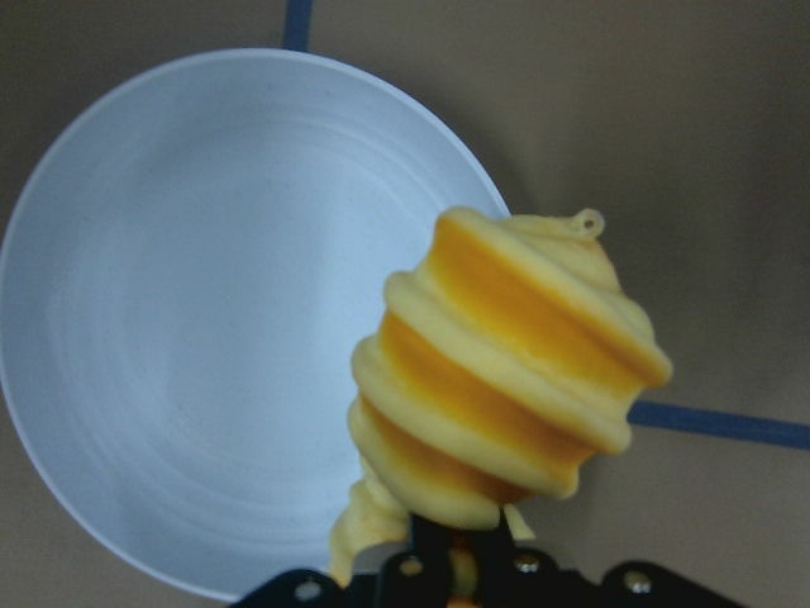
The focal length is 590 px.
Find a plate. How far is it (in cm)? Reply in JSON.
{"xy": [206, 237], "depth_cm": 23.8}
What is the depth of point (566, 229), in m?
0.14
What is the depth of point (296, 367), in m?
0.24
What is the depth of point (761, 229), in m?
0.23
